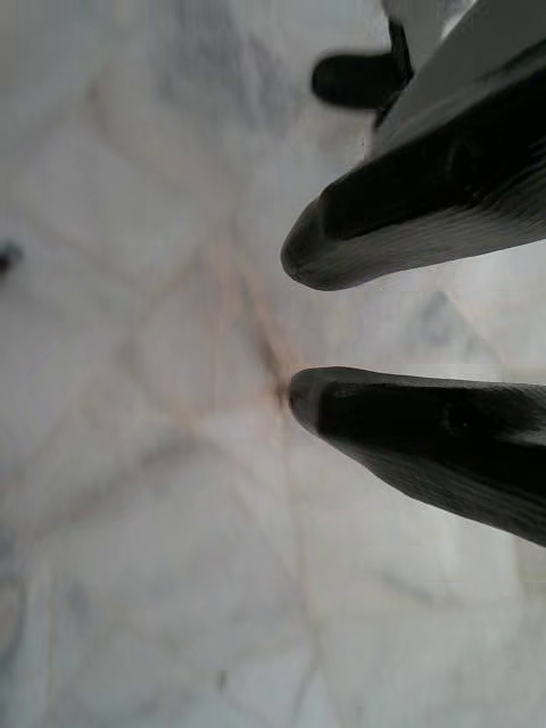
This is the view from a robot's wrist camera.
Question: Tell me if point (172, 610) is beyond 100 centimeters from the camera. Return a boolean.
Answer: False

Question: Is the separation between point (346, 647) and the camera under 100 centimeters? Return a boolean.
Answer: True

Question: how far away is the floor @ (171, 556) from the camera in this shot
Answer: 75.8 centimeters

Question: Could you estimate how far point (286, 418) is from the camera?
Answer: 67.1 centimeters

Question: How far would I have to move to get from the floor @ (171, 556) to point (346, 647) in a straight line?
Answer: 32.5 centimeters

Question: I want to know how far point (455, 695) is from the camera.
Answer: 77.6 centimeters

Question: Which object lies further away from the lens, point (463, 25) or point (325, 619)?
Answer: Point (325, 619)

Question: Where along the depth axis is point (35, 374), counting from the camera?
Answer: 74.7 centimeters

